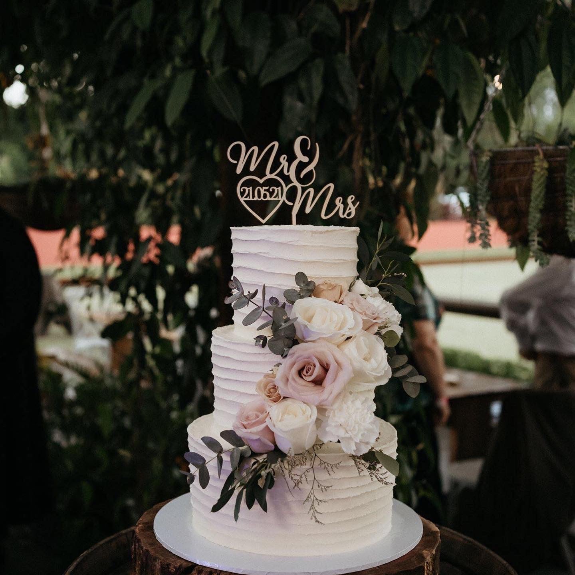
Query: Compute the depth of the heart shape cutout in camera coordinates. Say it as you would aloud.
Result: One hundred thirty-seven centimetres.
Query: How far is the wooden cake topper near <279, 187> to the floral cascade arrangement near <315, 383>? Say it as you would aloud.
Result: Twenty-eight centimetres.
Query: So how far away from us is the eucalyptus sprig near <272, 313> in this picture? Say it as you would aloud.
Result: One hundred twenty-seven centimetres.
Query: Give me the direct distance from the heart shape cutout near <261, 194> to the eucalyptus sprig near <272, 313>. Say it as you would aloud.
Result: Eighteen centimetres.
